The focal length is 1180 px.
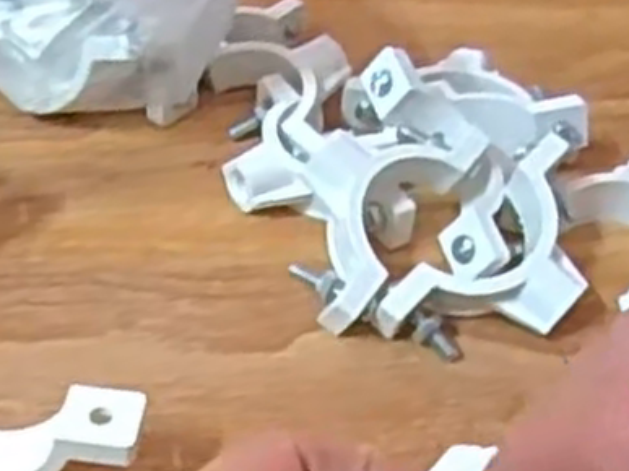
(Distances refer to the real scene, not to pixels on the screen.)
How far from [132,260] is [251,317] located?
0.046 m

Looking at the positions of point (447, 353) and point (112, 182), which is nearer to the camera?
point (447, 353)

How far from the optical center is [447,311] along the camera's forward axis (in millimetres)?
367

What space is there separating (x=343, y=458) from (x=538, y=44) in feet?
1.065

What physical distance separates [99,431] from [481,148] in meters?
0.170

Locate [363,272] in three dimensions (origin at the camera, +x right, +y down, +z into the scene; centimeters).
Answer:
(1.5, 1.1, 36.3)

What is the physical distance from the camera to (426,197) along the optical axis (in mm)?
406

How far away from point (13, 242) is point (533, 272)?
17.0 cm

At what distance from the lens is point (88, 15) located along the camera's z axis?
0.417m

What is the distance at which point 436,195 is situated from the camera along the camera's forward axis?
15.99 inches

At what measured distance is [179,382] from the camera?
34.8 centimetres

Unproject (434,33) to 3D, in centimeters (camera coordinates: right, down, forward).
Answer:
(5.2, -8.9, 51.9)

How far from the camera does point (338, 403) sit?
0.345 metres

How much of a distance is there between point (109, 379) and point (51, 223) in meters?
0.074

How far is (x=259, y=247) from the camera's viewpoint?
394mm

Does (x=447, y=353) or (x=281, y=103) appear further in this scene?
(x=281, y=103)

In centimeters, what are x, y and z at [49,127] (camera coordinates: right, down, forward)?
(-10.0, -4.1, 44.0)

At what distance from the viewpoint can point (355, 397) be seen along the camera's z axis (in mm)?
347

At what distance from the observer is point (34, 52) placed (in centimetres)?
42.6

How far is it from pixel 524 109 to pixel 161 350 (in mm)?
159

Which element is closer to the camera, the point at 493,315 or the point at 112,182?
the point at 493,315
